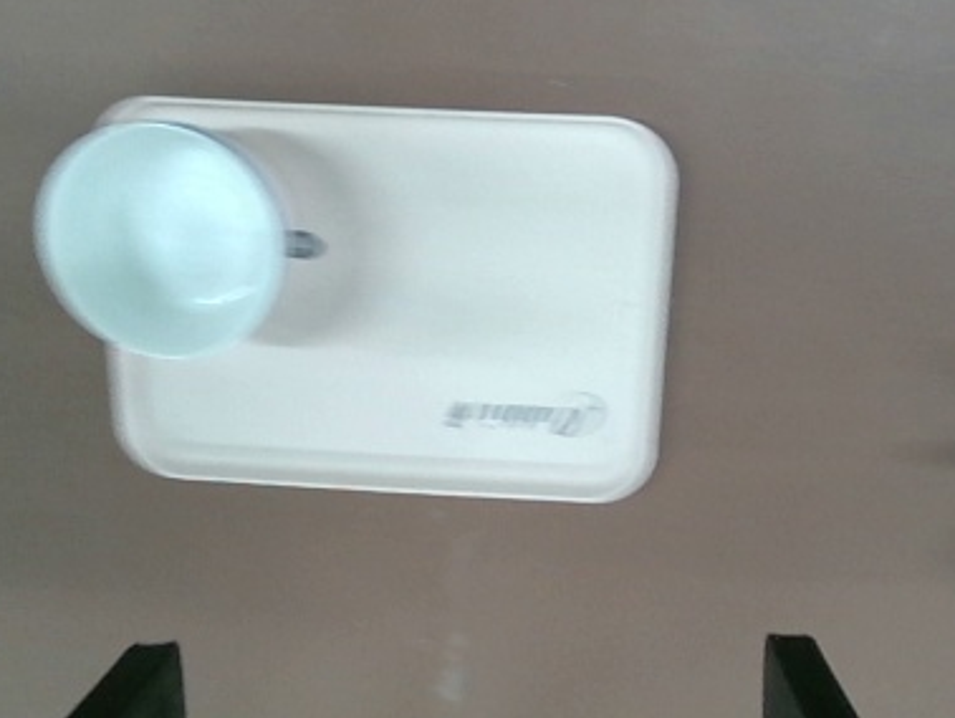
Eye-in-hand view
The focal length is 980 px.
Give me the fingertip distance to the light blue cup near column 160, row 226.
41.8 centimeters
